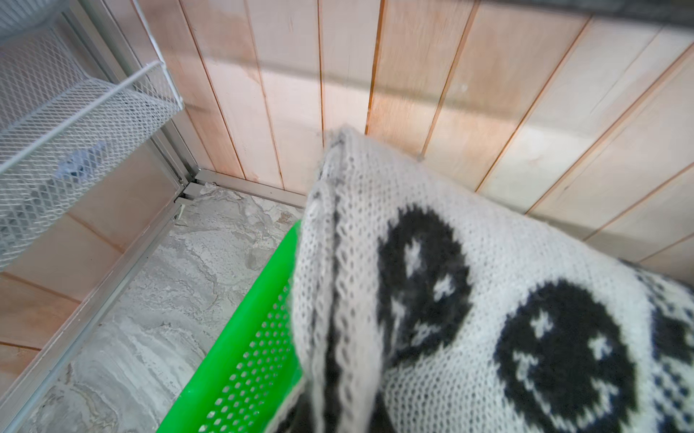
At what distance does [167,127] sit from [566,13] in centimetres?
41.0

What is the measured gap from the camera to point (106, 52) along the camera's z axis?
0.248 metres

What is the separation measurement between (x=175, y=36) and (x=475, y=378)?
343 millimetres

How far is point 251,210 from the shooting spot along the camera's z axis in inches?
13.29

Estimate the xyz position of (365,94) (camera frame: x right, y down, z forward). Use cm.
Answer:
(2.2, -11.2, 23.0)

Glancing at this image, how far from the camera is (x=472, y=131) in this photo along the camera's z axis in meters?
0.229

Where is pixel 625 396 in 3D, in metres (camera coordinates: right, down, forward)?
(0.129, 0.075, 0.110)

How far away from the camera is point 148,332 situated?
253 mm

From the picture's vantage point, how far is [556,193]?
9.99 inches

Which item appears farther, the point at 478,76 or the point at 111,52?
the point at 111,52

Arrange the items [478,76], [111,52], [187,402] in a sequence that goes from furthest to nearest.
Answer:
[111,52] → [478,76] → [187,402]

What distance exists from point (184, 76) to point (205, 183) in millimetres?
144

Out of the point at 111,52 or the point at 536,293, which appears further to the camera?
the point at 111,52

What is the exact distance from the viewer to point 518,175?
250 millimetres

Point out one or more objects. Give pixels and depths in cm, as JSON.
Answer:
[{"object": "scarf", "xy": [488, 300], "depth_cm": 10.7}, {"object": "perforated basket wall", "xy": [240, 356], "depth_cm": 16.1}]

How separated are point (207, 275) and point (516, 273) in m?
0.299

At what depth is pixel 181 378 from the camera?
9.17 inches

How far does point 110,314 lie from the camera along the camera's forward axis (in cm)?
26.3
